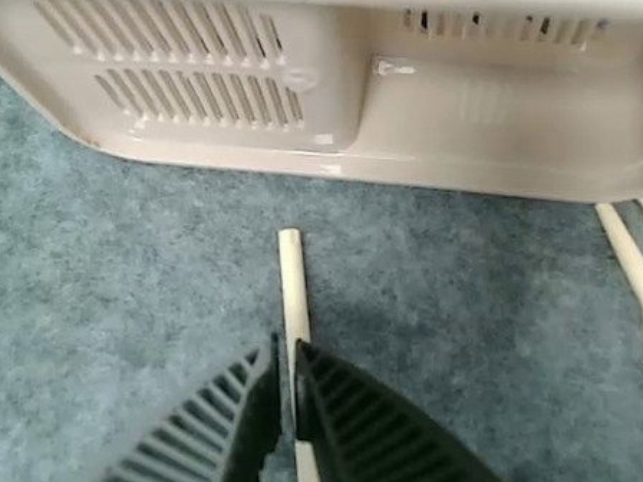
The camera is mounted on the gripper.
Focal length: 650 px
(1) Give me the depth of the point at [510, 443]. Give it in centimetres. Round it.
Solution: Around 15 cm.
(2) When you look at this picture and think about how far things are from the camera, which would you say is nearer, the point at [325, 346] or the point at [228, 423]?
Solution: The point at [228, 423].
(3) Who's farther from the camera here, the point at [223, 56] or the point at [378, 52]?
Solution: The point at [378, 52].
